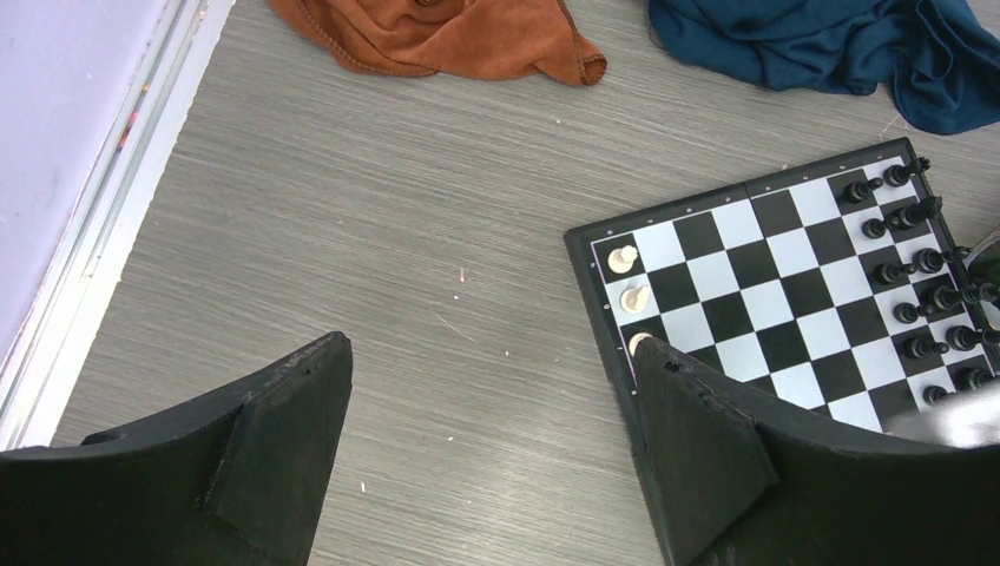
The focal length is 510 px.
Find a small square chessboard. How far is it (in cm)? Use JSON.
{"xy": [769, 301], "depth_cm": 37.1}
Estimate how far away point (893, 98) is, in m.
0.417
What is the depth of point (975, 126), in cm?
41.1
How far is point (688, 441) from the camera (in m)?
0.107
